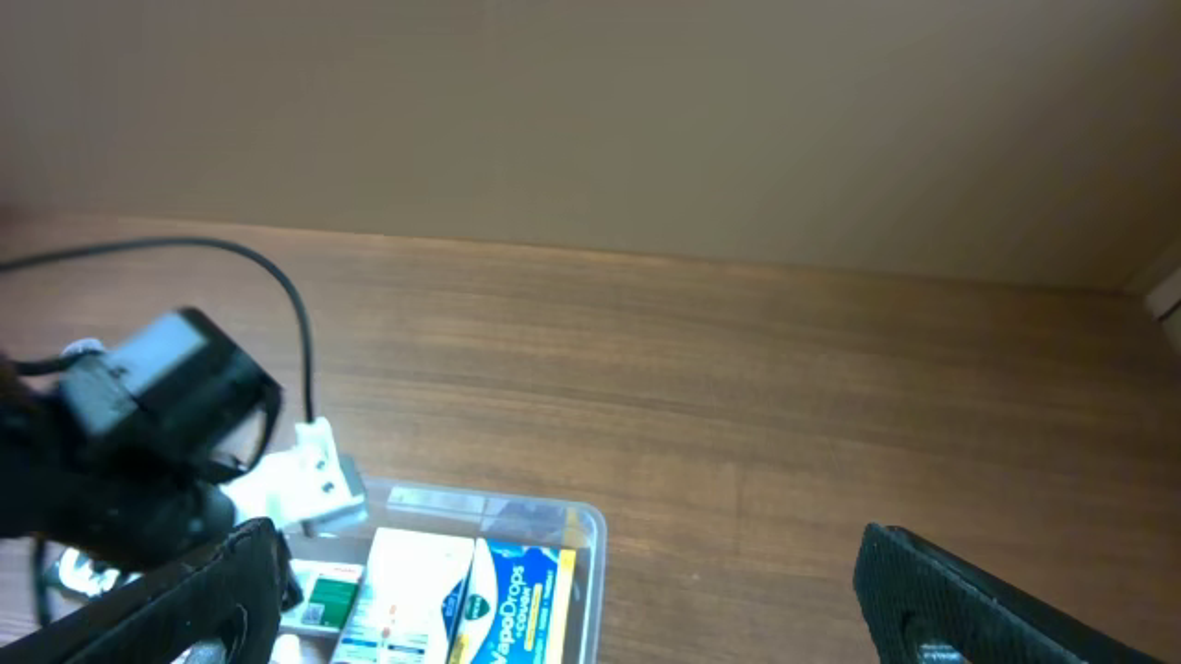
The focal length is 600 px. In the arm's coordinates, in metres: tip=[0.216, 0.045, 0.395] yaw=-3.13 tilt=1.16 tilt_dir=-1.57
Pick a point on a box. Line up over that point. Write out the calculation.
Box: at (523, 574)
Going straight down, the gripper lands: below the picture
Gap right in the picture ≈ -0.046 m
Gap up in the picture ≈ 0.130 m
Picture right, in the arm's axes = (cos(yaw), sin(yaw)) = (cos(-3.13), sin(-3.13)) = (-1.000, -0.012)
Picture up, in the arm's axes = (-sin(yaw), cos(yaw)) = (0.012, -1.000)
Move = gap right × picture right + gap up × picture up = -0.046 × (-1.000, -0.012) + 0.130 × (0.012, -1.000) = (0.048, -0.129) m
New position = tip + move = (0.216, 0.045) + (0.048, -0.129) = (0.264, -0.084) m
Length of the move = √(0.048² + (-0.129)²) = 0.138 m
Lined up to begin with (within 0.02 m)? 0.138 ≥ 0.02, so no
